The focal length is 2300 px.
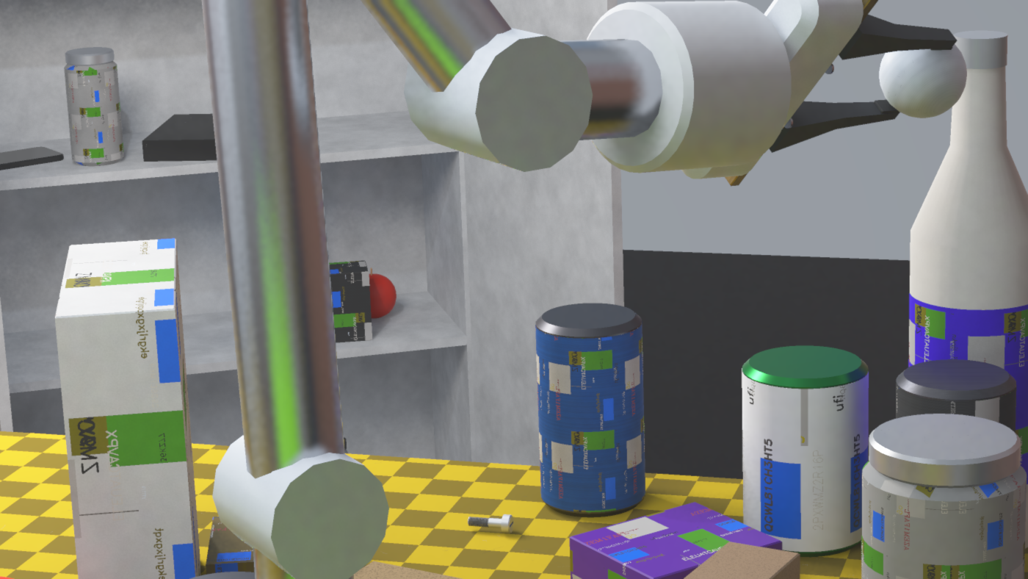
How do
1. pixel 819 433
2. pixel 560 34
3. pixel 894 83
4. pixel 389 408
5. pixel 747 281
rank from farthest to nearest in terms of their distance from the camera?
pixel 747 281
pixel 389 408
pixel 560 34
pixel 819 433
pixel 894 83

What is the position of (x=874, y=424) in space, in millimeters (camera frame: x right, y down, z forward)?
(699, 261, 4462)

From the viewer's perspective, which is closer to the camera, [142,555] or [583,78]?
[583,78]

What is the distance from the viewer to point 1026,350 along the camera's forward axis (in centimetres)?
132.1

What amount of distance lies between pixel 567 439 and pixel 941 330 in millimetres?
243

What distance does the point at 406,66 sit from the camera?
3.309 meters

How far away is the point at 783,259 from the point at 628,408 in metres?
4.325

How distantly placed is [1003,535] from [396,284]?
2.271 meters

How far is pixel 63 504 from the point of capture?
1484mm

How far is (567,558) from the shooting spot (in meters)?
1.366

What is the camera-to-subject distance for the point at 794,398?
1326mm

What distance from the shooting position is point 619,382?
55.38 inches

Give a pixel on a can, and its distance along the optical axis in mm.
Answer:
[805, 447], 1332 mm

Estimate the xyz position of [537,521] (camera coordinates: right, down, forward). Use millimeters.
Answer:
(15, 143, 1426)

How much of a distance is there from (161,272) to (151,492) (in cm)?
12.5

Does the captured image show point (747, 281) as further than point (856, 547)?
Yes

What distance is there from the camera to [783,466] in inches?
52.72

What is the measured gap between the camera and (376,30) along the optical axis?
10.777 feet
